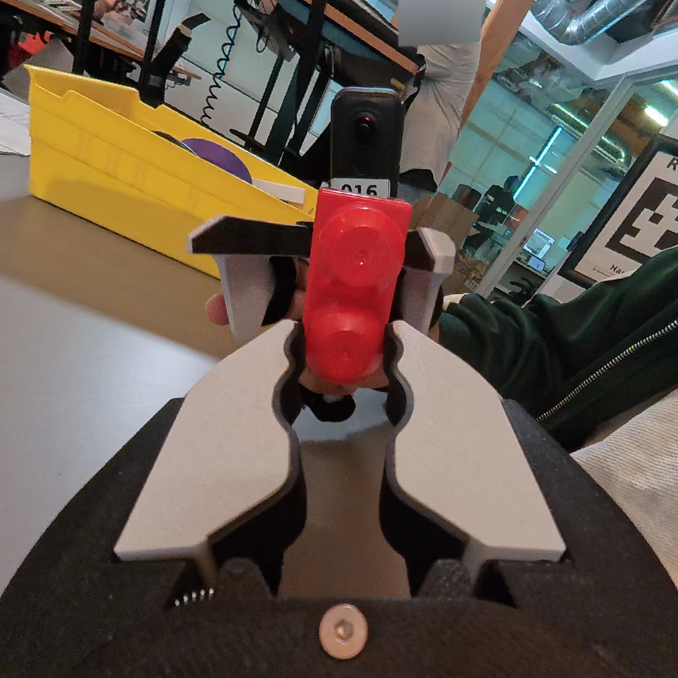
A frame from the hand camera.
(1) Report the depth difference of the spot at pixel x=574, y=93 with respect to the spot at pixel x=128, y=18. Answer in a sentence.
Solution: The spot at pixel x=574, y=93 is more remote from the camera than the spot at pixel x=128, y=18 by 66.2 centimetres.
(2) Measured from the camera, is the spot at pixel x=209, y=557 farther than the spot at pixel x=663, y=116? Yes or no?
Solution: No.
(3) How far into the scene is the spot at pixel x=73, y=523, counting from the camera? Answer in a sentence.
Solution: Seen from the camera, the spot at pixel x=73, y=523 lies at a depth of 6.7 centimetres.
